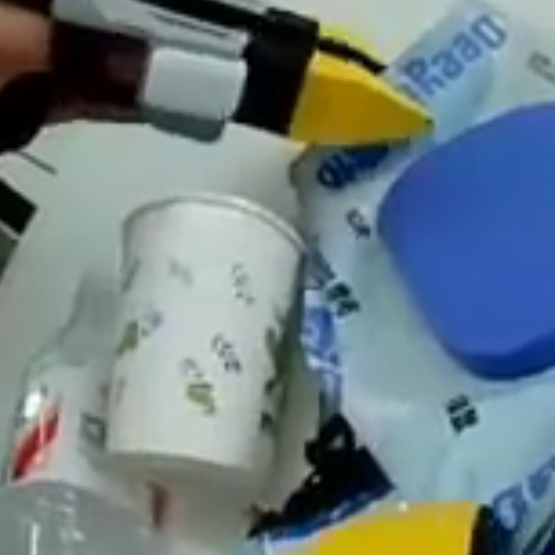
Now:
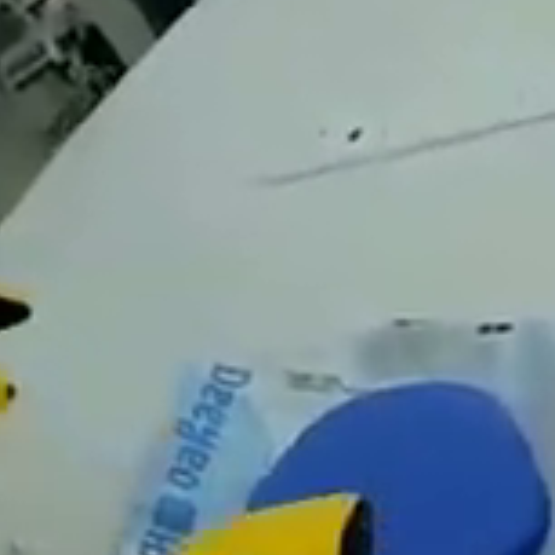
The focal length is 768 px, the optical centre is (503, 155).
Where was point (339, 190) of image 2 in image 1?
out of view
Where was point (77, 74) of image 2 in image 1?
out of view
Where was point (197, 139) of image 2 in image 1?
out of view
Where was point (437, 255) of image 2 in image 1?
out of view
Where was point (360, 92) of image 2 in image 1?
out of view
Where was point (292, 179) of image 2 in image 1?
out of view
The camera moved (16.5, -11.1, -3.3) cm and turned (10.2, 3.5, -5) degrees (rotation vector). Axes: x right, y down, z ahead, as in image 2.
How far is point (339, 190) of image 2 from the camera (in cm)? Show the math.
Match in image 1: out of view, so can't triangulate
Depth ≈ 40.9 cm
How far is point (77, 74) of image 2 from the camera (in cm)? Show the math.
Match in image 1: out of view, so can't triangulate
Depth ≈ 416.3 cm
